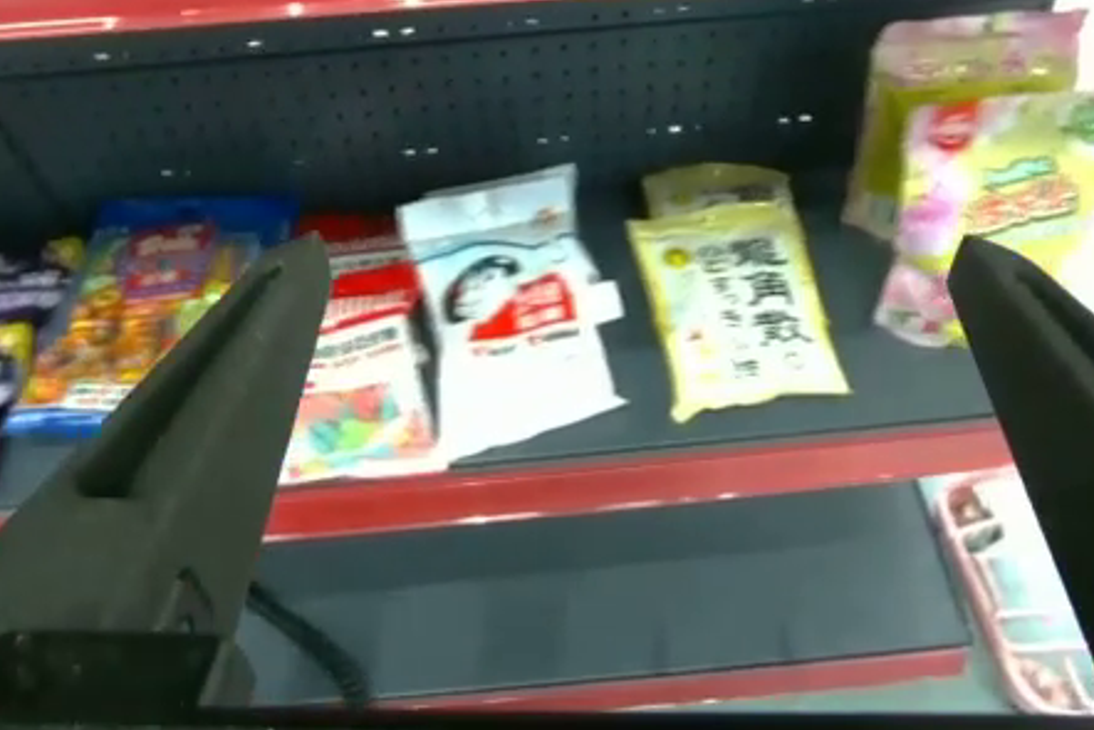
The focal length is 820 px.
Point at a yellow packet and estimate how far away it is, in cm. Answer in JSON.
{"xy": [741, 303], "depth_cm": 65.1}
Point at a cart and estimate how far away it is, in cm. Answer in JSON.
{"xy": [1003, 582], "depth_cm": 95.8}
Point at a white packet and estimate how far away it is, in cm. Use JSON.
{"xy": [503, 315], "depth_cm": 62.9}
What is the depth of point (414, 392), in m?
0.606
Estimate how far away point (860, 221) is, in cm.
72.7
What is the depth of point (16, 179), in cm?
71.6
